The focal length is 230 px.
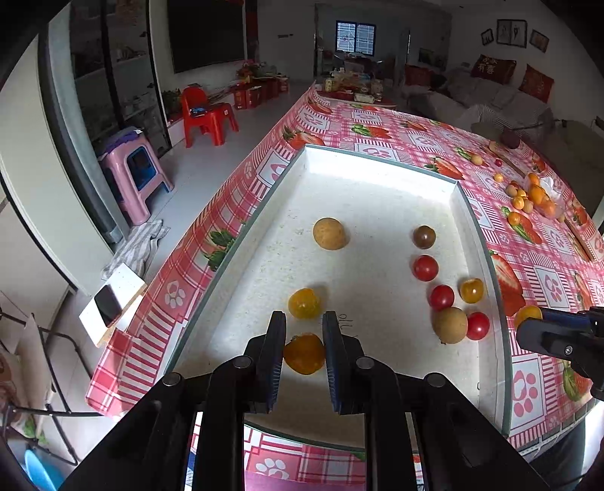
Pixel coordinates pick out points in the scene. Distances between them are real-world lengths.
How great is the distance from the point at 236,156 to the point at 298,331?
5.491 feet

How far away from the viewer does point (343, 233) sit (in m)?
0.189

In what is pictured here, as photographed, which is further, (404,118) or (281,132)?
(404,118)

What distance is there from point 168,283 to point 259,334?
0.226 feet

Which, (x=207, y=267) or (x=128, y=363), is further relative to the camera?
(x=207, y=267)

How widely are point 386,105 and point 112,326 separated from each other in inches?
81.29

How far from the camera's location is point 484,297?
154mm

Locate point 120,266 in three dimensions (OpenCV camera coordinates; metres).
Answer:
(-0.645, 0.028, 0.632)

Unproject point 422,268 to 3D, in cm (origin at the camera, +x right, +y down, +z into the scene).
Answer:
(9.4, 0.8, 16.9)

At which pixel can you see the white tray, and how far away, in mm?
(379, 163), 263 mm

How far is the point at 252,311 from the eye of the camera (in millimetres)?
161

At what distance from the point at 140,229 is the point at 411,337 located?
1.311 meters

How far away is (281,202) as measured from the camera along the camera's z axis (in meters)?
0.234

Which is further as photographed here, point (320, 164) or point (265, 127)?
point (265, 127)

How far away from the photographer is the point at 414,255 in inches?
7.81

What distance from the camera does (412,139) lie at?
415 millimetres

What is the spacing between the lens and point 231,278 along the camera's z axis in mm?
161

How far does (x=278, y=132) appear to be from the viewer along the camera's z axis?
30.1cm
